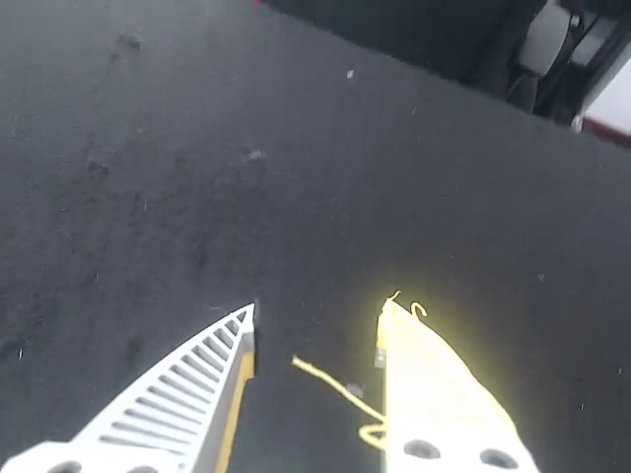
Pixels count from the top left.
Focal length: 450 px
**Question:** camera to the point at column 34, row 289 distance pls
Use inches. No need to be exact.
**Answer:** 10 inches

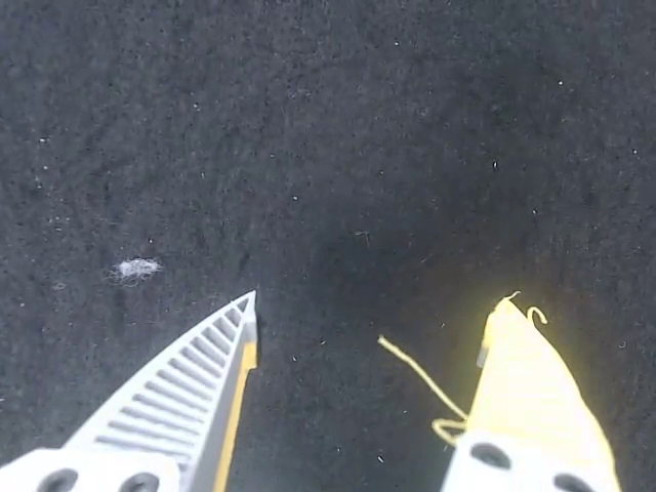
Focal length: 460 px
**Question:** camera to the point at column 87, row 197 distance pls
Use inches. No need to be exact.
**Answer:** 7 inches

